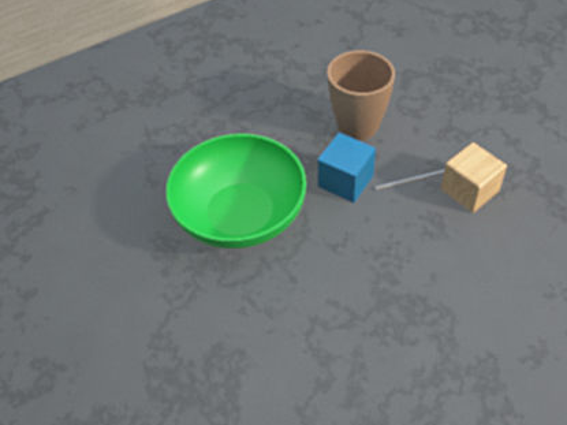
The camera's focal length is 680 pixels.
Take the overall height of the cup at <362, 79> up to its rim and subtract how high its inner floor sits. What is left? 68 mm.
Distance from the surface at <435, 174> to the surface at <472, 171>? 50 mm.
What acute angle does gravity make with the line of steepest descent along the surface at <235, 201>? 90 degrees.
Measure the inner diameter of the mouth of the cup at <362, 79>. 56 mm.
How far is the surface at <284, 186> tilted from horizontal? 37 degrees.
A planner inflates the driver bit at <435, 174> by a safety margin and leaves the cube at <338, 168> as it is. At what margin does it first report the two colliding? 8 mm.
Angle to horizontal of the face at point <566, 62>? 0 degrees.
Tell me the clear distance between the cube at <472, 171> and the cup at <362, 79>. 80 mm.
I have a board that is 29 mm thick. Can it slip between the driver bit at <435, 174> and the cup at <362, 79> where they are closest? Yes.
